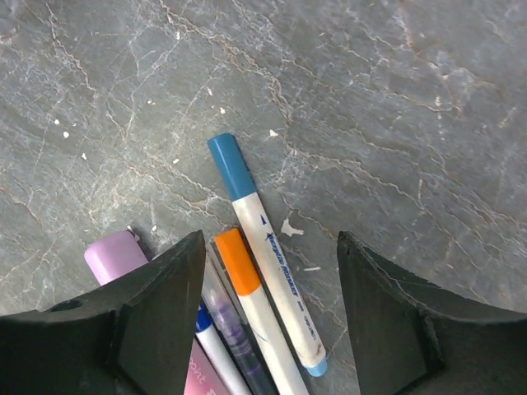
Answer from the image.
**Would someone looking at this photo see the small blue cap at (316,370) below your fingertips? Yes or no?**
Yes.

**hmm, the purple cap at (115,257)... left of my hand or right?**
left

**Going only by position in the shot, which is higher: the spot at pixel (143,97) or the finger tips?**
The spot at pixel (143,97).

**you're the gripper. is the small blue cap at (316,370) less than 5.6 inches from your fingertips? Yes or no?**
Yes.

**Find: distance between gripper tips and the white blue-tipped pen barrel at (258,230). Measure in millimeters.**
19

